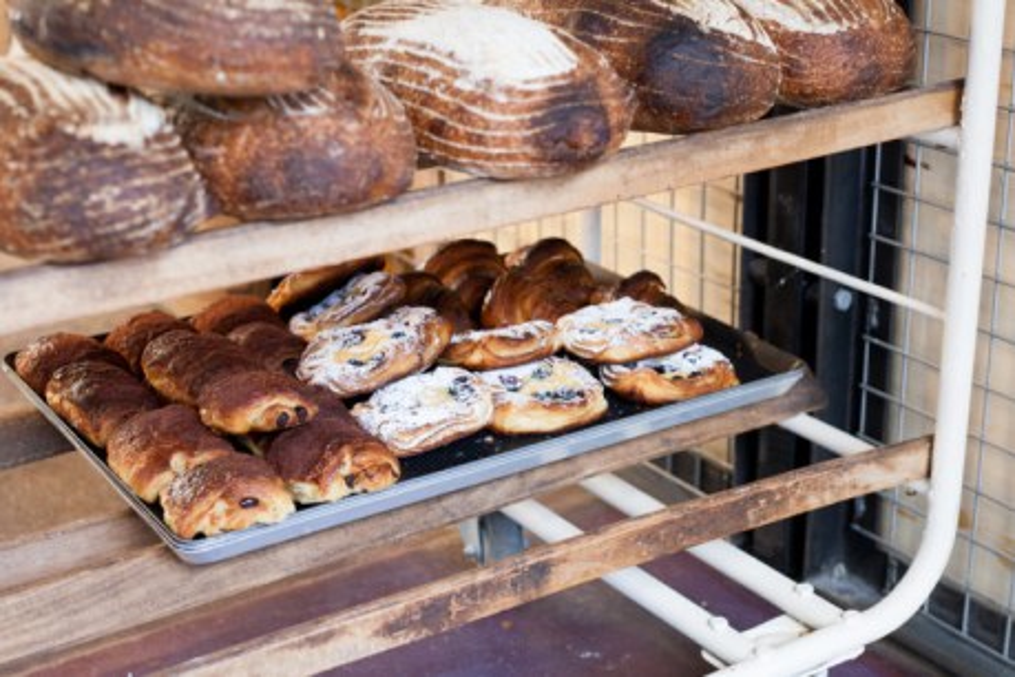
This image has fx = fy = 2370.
Euclidean distance the baked pastry crust at (x=374, y=350) to the chocolate croissant at (x=162, y=448) (centimetres) = 23
point (x=695, y=131) camera distance (centimetres) = 191
depth at the croissant at (x=226, y=496) (centimetres) = 188
Distance (the croissant at (x=226, y=496), point (x=390, y=195)) (centimetres) = 29
